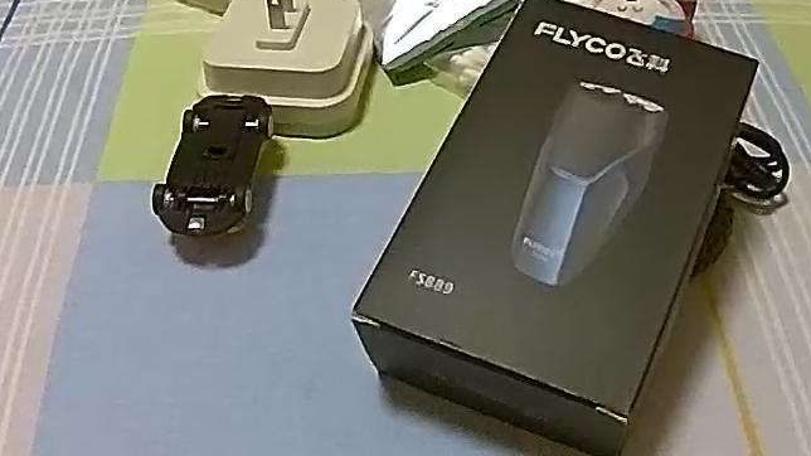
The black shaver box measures 78 millimetres across.
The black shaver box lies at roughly 247 millimetres from the camera.
